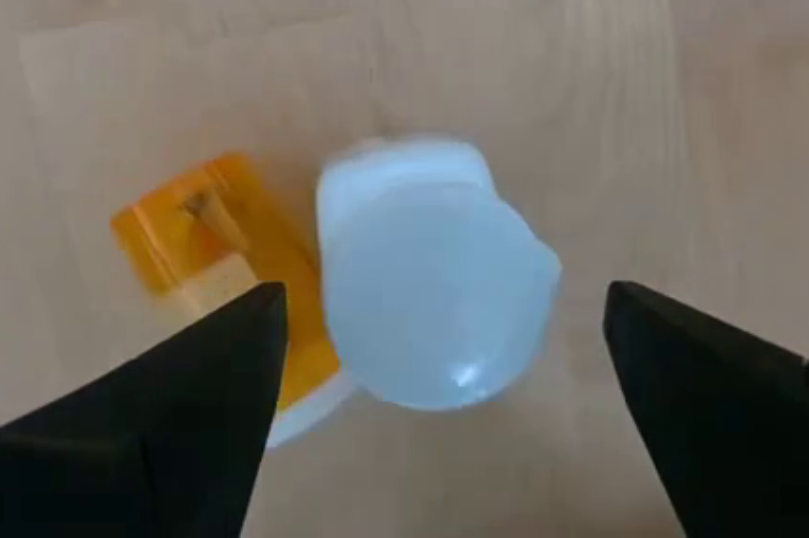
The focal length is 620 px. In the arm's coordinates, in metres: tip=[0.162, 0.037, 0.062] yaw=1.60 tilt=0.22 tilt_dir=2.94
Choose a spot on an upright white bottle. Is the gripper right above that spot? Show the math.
Upright white bottle: pixel (431, 292)
Going straight down, the gripper lands at: (445, 304)
Gap right in the image ≈ -0.004 m
Gap up in the image ≈ 0.003 m
Image right, in the arm's axes = (cos(yaw), sin(yaw)) = (cos(1.60), sin(1.60)) = (-0.029, 1.000)
Image up, in the arm's axes = (-sin(yaw), cos(yaw)) = (-1.000, -0.029)
Move = gap right × image right + gap up × image up = -0.004 × (-0.029, 1.000) + 0.003 × (-1.000, -0.029) = (-0.003, -0.004) m
Goal = tip + move = (0.162, 0.037) + (-0.003, -0.004) = (0.159, 0.033) m
Length of the move = √((-0.003)² + (-0.004)²) = 0.005 m
Lined up (within 0.02 m)? 0.005 < 0.02, so yes
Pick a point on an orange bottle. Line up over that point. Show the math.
Orange bottle: pixel (209, 254)
Going straight down, the gripper lands at: (445, 304)
Gap right in the image ≈ -0.051 m
Gap up in the image ≈ -0.001 m
Image right, in the arm's axes = (cos(yaw), sin(yaw)) = (cos(1.60), sin(1.60)) = (-0.029, 1.000)
Image up, in the arm's axes = (-sin(yaw), cos(yaw)) = (-1.000, -0.029)
Move = gap right × image right + gap up × image up = -0.051 × (-0.029, 1.000) + (-0.001) × (-1.000, -0.029) = (0.002, -0.051) m
Goal = tip + move = (0.162, 0.037) + (0.002, -0.051) = (0.164, -0.014) m
Length of the move = √(0.002² + (-0.051)²) = 0.051 m
Already lined up (within 0.02 m)? 0.051 ≥ 0.02, so no
